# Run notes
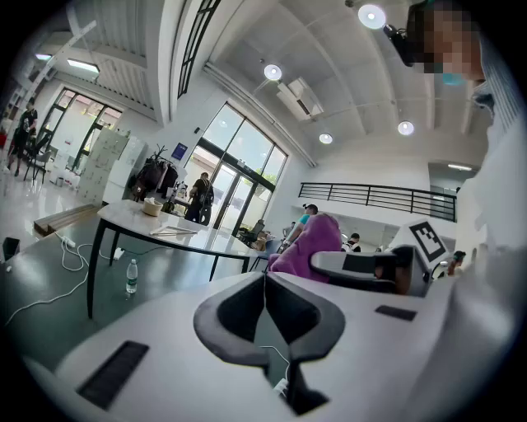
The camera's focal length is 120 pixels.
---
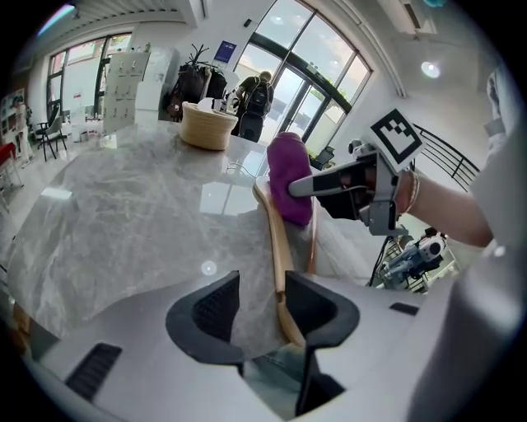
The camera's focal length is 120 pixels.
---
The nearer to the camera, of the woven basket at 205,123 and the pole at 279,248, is the pole.
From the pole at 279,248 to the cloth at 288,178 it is 0.11 m.
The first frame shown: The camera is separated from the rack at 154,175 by 2.18 m.
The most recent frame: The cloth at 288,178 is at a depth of 0.19 m.
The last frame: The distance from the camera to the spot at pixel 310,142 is 3.60 m.
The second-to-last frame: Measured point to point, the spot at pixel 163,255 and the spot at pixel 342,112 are 7.03 m apart.
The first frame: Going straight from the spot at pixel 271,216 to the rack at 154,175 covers 4.29 m.
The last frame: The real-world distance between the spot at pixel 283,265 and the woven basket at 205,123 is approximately 0.31 m.
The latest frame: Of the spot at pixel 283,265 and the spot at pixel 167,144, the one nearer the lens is the spot at pixel 283,265.
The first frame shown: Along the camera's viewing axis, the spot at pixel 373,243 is 3.66 m out.
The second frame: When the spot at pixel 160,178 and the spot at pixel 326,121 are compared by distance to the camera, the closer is the spot at pixel 160,178.
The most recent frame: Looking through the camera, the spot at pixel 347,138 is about 3.36 m away.
